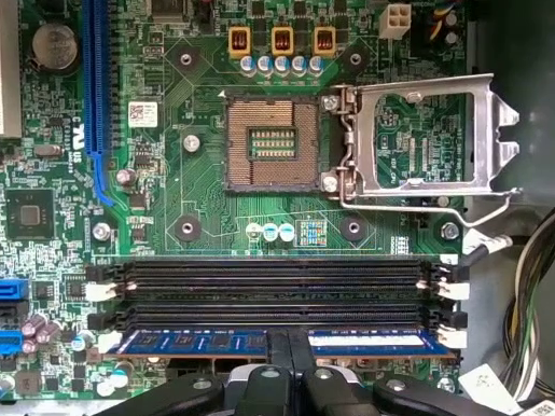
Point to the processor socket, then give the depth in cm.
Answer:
[273,142], 19.1 cm

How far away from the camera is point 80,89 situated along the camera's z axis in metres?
0.19

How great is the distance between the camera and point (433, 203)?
0.623 ft

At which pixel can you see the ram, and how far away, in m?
[244,342], 0.180 m

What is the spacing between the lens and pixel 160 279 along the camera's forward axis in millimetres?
187

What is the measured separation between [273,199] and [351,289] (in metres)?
0.05

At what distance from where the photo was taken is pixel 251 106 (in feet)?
0.62

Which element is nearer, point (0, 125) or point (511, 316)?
point (0, 125)

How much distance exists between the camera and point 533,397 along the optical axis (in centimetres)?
19.8

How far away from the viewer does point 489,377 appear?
6.76 inches

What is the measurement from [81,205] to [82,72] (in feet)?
0.20

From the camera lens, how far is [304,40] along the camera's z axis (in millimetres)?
190

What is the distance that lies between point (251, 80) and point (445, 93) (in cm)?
8.2

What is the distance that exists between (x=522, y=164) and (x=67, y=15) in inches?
7.90

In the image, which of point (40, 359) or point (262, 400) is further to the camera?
point (40, 359)

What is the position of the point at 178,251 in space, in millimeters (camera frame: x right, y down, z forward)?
(-45, 20, 192)

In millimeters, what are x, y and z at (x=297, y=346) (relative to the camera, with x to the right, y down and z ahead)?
(7, 47, 146)

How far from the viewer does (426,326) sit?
0.618 feet

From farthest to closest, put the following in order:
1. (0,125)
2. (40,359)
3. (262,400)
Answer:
(40,359) → (0,125) → (262,400)
